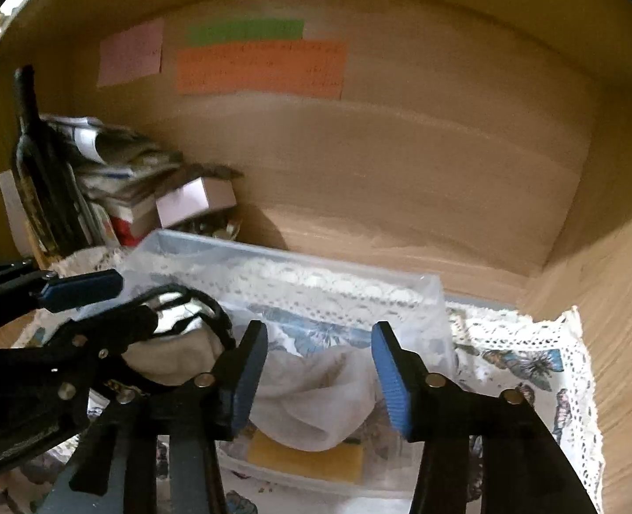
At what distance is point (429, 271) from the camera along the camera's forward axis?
1.089 ft

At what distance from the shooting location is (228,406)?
2.68 inches

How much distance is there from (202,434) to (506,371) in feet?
0.874

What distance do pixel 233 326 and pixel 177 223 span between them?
0.445 feet

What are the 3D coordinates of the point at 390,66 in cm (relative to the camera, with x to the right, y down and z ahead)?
(7.3, -19.0, 21.4)

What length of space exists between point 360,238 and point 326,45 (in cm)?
22.8

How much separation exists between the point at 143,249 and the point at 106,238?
0.124m

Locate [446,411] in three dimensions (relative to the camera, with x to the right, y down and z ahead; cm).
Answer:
(3.8, 4.4, 6.3)

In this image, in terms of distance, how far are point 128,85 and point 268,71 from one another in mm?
223

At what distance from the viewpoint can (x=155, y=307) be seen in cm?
17.5

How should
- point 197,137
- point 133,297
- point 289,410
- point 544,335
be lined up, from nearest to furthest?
1. point 289,410
2. point 133,297
3. point 544,335
4. point 197,137

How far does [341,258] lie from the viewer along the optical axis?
0.349 meters

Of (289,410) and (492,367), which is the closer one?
(289,410)

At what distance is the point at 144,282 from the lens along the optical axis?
21.0 cm

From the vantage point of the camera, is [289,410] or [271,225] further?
[271,225]

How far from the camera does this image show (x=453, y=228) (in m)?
0.294

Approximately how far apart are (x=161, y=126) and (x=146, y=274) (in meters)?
0.215

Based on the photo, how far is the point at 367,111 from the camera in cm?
24.7

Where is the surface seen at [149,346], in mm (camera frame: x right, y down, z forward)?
(-110, 58, 147)

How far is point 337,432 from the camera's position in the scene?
0.365 ft

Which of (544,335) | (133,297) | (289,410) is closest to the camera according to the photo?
(289,410)

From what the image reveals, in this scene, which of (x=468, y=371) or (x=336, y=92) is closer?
(x=468, y=371)

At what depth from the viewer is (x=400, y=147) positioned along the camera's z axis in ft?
0.854
